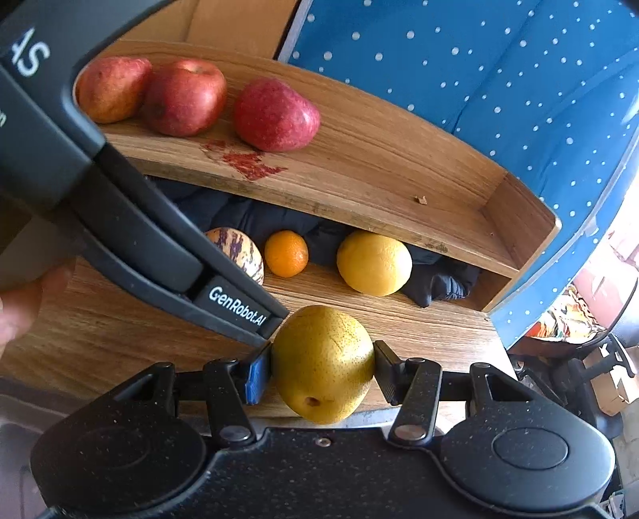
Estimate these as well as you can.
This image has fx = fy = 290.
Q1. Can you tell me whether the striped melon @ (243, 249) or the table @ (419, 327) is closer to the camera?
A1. The striped melon is closer to the camera.

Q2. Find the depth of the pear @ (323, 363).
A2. The depth is 11.4 cm.

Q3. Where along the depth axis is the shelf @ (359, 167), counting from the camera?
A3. It's about 26.8 cm away.

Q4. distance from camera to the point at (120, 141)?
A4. Close to 16.4 cm.

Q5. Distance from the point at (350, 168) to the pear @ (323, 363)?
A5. Roughly 19.6 cm.

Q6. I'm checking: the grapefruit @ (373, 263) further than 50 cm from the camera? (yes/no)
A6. No

